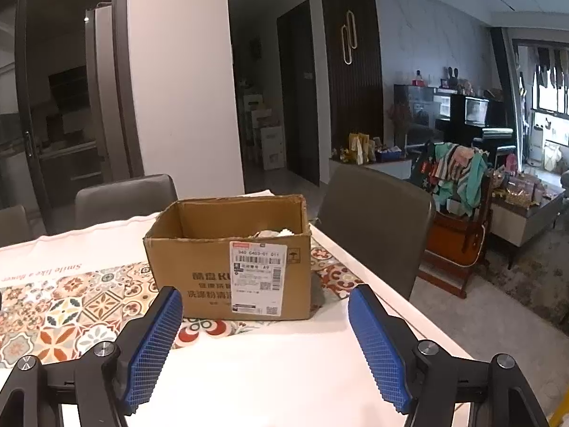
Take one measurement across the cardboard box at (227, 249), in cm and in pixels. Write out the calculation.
Real size ≈ 20.4 cm
Edges: (226, 198), (229, 319)
Apparent size = √((229 − 226)² + (319 − 198)²) = 121 px
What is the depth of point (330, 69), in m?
2.492
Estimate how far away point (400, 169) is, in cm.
261.4
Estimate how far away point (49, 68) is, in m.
2.635
